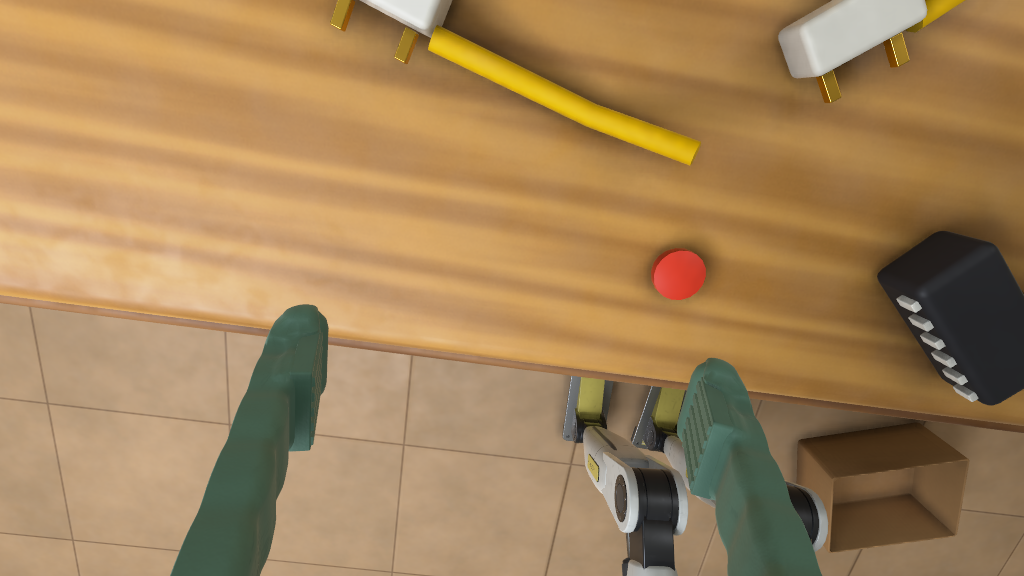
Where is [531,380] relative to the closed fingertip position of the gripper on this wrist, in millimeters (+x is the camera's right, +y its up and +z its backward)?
(50, -204, -1062)

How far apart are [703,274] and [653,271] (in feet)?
0.12

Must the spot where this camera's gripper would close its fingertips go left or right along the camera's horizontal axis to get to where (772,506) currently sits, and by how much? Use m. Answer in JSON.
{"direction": "right", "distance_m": 0.059}

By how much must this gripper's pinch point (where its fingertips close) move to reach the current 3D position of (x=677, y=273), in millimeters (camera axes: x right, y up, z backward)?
(126, 41, -197)

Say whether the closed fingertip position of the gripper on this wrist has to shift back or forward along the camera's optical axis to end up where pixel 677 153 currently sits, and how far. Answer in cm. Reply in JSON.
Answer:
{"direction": "forward", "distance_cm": 14.3}

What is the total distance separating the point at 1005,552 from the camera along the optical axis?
1444mm

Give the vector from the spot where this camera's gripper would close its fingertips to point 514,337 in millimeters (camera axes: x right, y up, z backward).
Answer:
(3, -11, -232)

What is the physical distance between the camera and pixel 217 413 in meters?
1.26

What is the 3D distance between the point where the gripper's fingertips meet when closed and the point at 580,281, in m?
0.23

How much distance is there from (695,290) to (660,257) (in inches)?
1.50

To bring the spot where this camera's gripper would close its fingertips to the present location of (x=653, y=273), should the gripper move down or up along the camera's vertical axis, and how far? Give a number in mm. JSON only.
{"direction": "up", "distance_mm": 41}

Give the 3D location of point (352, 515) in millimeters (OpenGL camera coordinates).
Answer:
(-446, -636, -1369)

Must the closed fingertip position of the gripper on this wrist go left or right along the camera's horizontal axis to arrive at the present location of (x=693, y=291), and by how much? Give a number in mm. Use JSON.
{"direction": "right", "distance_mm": 141}

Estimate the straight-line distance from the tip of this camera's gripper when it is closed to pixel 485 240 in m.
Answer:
0.22

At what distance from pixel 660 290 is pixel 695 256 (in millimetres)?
36

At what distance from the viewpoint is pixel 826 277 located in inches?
15.45

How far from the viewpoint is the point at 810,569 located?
0.10 metres

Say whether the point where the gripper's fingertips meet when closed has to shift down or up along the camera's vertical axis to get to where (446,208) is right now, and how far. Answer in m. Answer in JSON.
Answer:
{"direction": "up", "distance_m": 0.090}

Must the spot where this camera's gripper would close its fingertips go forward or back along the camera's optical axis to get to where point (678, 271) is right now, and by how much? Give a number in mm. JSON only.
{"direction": "forward", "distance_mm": 197}

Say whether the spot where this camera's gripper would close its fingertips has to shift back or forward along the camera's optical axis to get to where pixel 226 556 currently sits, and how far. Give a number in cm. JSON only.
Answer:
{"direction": "back", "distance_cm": 9.6}
